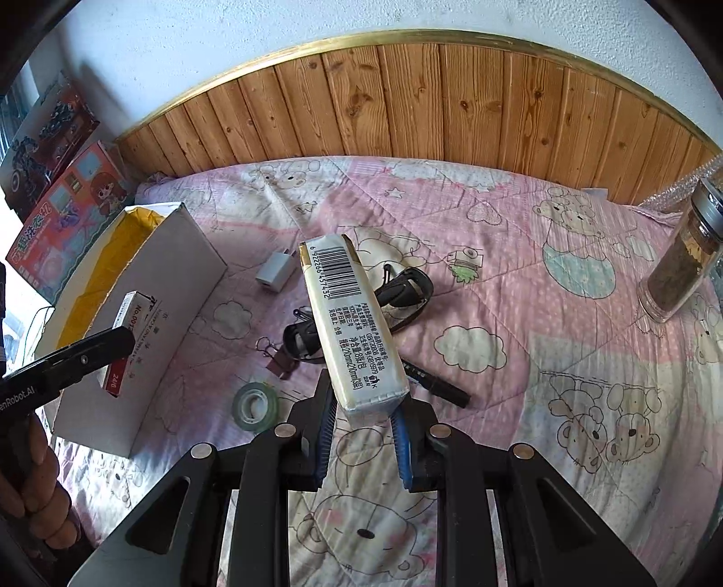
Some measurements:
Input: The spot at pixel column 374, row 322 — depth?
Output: 9.9cm.
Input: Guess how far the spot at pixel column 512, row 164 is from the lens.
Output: 36.6cm.
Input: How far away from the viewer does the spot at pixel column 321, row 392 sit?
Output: 10.1cm.
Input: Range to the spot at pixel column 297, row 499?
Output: 18.6cm.
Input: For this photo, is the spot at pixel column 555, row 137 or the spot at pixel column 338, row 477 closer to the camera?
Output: The spot at pixel column 338, row 477.
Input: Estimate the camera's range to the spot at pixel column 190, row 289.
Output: 29.4cm.
